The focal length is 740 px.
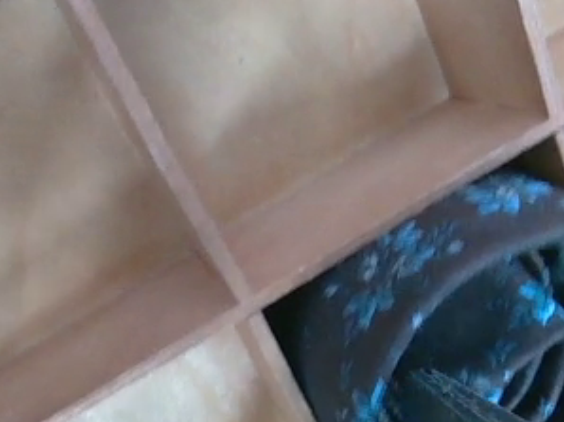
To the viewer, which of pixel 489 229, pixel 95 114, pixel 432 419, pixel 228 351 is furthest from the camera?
pixel 228 351

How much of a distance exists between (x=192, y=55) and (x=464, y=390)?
112 millimetres

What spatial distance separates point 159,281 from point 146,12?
70 millimetres

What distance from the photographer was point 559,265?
0.574ft

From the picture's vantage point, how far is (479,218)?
161mm

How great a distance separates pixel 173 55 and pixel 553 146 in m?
0.10

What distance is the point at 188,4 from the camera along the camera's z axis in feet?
0.63

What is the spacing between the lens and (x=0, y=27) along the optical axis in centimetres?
17.8

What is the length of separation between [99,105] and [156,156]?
4.5 cm

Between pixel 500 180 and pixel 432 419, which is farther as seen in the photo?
pixel 500 180

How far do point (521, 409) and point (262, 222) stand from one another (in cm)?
8.0

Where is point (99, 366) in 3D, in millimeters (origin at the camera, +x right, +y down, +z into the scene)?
(-43, 37, 169)

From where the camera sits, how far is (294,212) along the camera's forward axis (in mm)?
201

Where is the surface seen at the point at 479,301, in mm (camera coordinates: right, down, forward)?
(43, 20, 168)

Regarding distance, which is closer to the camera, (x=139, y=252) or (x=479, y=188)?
(x=479, y=188)

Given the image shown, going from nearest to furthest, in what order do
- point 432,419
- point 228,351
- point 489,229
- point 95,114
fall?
point 432,419 → point 489,229 → point 95,114 → point 228,351

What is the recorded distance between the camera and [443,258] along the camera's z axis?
15.4 centimetres

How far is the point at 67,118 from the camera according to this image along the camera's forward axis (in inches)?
7.44

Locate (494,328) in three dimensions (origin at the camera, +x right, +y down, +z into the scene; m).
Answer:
(0.047, 0.026, 0.169)

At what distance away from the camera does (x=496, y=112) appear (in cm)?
19.7

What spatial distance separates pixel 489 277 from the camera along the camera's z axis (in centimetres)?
16.8

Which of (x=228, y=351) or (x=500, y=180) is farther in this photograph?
(x=228, y=351)

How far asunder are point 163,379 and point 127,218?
0.05 m
